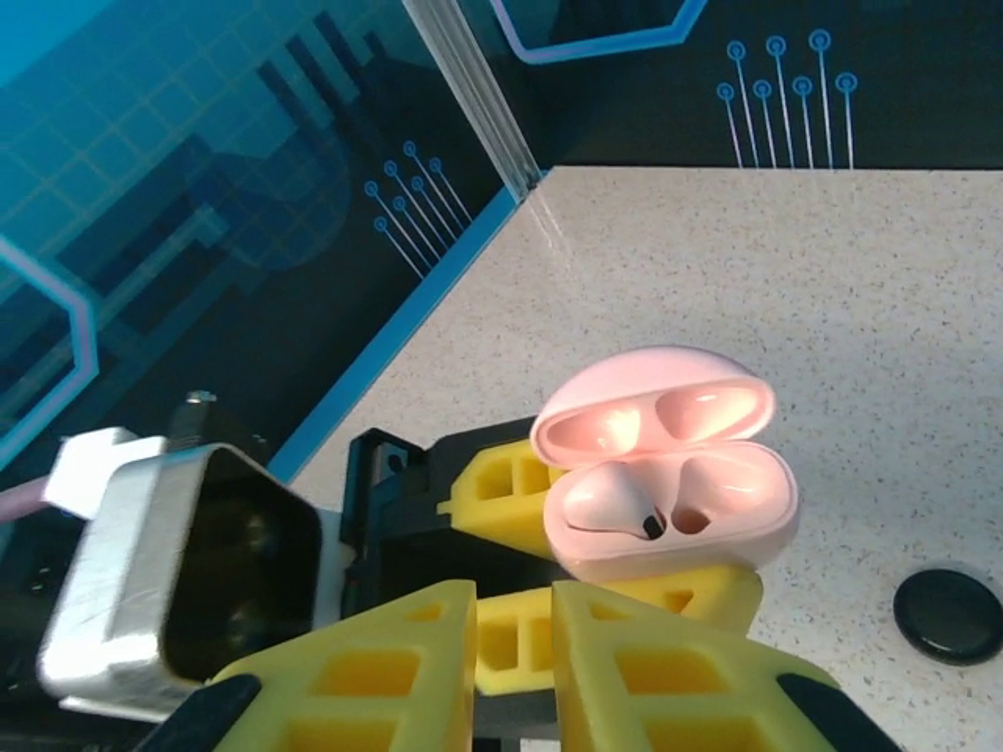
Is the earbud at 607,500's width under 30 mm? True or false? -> true
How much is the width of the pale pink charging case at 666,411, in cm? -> 4.1
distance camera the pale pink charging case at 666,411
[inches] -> 4.7
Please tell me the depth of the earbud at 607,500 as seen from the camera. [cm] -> 11.6
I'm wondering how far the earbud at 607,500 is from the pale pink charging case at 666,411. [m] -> 0.021
